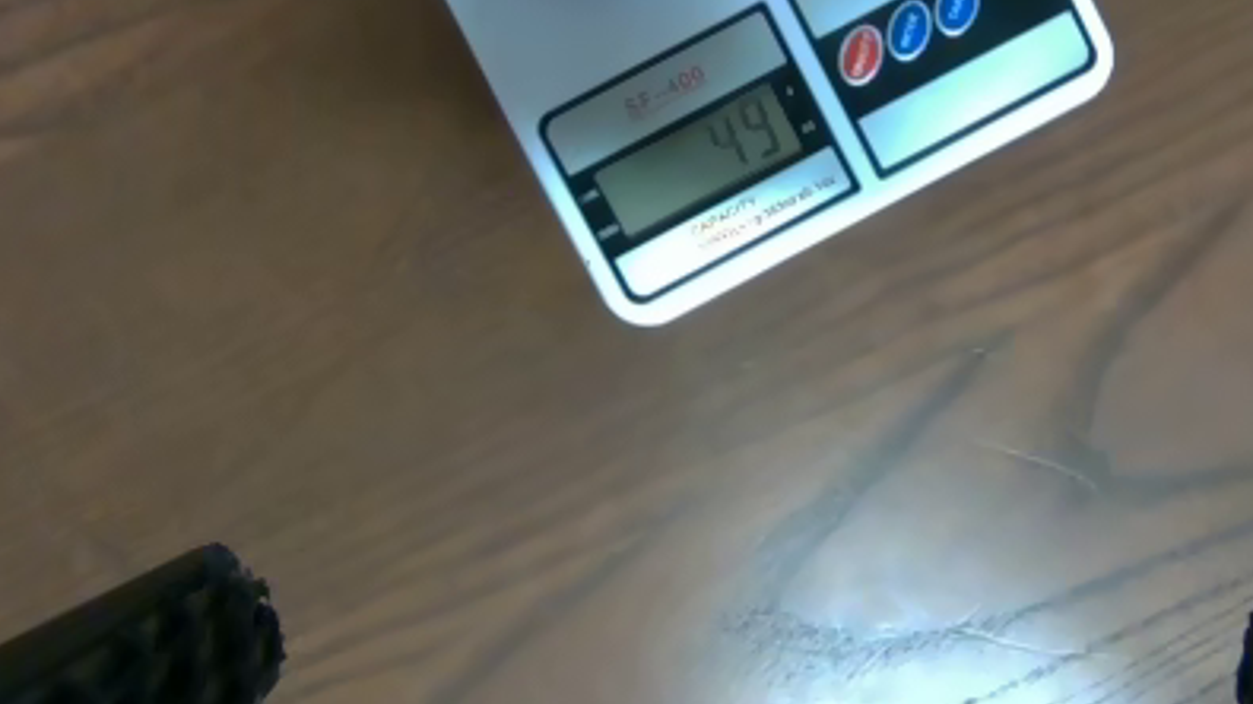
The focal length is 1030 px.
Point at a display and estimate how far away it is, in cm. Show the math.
Pixel: (737, 137)
Opposite edges: (611, 205), (784, 118)
Apparent size = √((784 - 611)² + (205 - 118)²) = 194 px
Actual size ≈ 5.0 cm
Depth = focal length × actual size / apparent size = 1030 × 5.0 / 194 = 26.5 cm
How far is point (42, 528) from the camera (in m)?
0.280
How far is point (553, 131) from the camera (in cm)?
26.6
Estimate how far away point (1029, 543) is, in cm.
28.1
